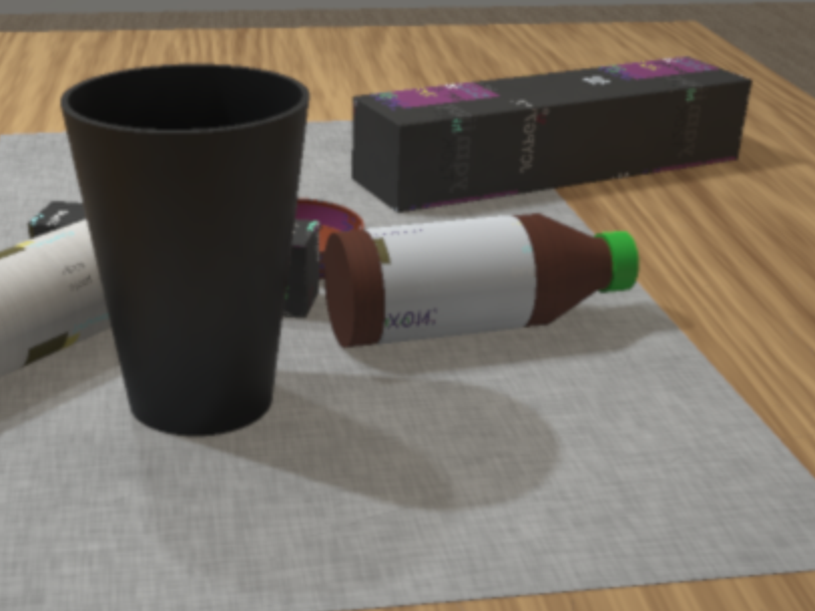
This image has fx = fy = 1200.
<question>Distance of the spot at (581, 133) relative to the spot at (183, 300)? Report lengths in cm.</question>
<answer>39</answer>
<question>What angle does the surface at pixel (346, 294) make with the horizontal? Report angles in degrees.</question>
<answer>89</answer>
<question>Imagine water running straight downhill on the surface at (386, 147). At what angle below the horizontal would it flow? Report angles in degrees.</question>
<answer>90</answer>
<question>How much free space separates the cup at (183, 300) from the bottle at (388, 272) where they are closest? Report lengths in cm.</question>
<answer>4</answer>
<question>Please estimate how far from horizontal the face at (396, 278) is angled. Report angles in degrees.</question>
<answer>59</answer>
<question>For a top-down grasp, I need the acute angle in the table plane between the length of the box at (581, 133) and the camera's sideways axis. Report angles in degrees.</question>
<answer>27</answer>
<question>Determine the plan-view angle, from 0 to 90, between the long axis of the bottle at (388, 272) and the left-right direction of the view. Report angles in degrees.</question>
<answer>18</answer>
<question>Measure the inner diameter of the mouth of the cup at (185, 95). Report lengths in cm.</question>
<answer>9</answer>
